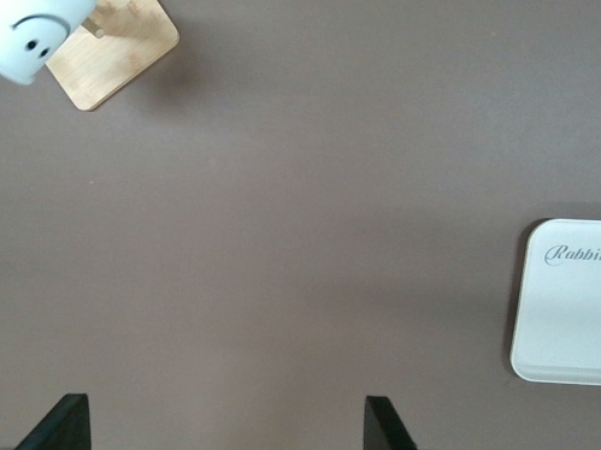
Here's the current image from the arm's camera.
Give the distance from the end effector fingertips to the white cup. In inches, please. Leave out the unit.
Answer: 11.3
